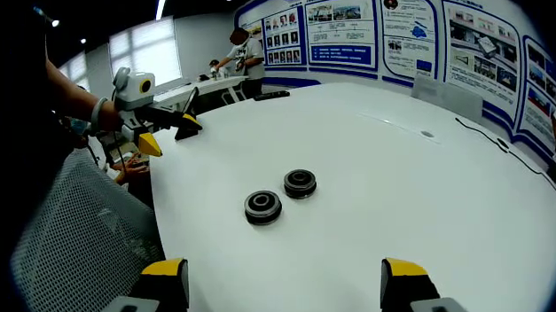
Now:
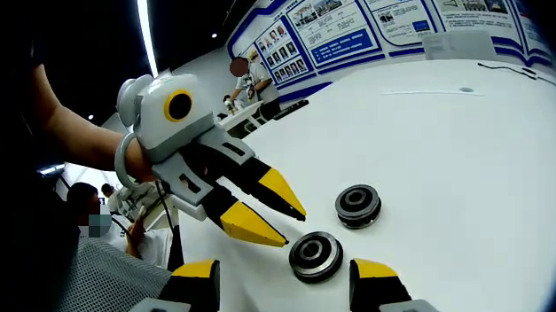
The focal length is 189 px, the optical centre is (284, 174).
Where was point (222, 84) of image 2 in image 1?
[215, 47]
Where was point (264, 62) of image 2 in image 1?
[263, 40]
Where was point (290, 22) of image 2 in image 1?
[304, 14]
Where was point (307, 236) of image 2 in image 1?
[261, 191]
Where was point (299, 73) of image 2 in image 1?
[291, 62]
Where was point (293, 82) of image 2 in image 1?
[283, 69]
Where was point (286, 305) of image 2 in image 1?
[235, 235]
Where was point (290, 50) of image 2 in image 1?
[292, 38]
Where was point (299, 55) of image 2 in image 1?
[298, 46]
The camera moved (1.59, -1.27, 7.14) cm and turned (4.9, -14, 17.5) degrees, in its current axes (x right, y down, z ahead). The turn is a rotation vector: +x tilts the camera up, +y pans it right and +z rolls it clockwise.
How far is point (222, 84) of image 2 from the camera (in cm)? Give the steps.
Match in image 1: (215, 47)
Lens distortion: too large to triangulate
Estimated depth ≈ 393.9 cm
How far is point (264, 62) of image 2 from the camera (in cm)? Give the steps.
Match in image 1: (263, 40)
Lens distortion: too large to triangulate
Estimated depth ≈ 324.1 cm
